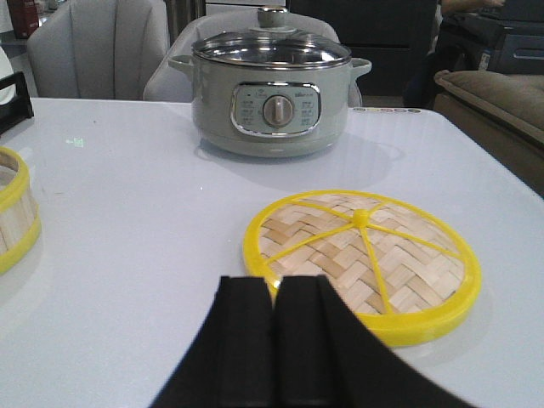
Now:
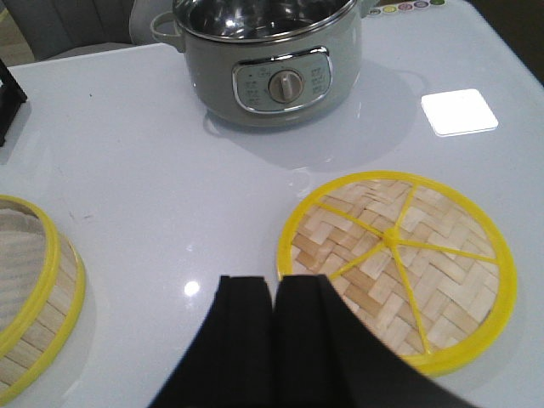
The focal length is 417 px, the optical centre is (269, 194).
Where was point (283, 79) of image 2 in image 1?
[277, 103]
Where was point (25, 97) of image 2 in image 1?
[32, 114]
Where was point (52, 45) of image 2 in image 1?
hidden
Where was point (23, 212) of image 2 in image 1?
[1, 161]
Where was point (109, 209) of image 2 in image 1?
[84, 191]
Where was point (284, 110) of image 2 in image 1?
[273, 134]
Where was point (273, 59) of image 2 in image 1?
[270, 83]
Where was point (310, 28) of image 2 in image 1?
[305, 65]
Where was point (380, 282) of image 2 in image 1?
[345, 252]
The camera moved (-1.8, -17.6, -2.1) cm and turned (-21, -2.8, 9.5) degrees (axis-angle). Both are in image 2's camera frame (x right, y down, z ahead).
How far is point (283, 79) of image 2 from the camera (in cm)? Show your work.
Match in image 1: (277, 103)
Lens distortion: small
With the camera's turn undone = (277, 103) rotated by (21, 2.8, -9.5) degrees = (269, -81)
Parallax in y = -81 - 79 = -160 px
Pixels from centre = -81 - 194 = -275 px
Depth = (focal length · move down - pixels from centre · move ahead) / parallax = (417 · (-17.6) - (-275) · (-2.1)) / (-160) = (-7339.2 - 577.5) / (-160) = -7916.7 / (-160) = 49.5 cm
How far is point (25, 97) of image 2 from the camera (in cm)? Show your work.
Match in image 1: (32, 114)
Lens distortion: small
With the camera's turn undone = (32, 114) rotated by (21, 2.8, -9.5) degrees = (5, -13)
Parallax in y = -13 - 97 = -110 px
Pixels from centre = -13 - 194 = -207 px
Depth = (focal length · move down - pixels from centre · move ahead) / parallax = (417 · (-17.6) - (-207) · (-2.1)) / (-110) = (-7339.2 - 434.7) / (-110) = -7773.9 / (-110) = 70.7 cm
